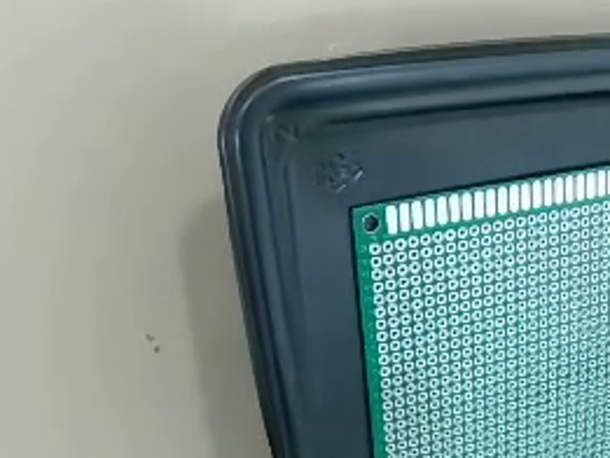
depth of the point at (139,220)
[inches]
It's 5.5 in away.

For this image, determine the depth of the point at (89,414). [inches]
Maybe 5.7 in.

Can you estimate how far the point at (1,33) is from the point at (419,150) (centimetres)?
Close to 7.2 cm.

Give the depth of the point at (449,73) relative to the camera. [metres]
Estimated at 0.116 m.

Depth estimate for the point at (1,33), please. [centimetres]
Roughly 12.5 cm from the viewpoint.

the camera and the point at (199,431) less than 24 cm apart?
Yes

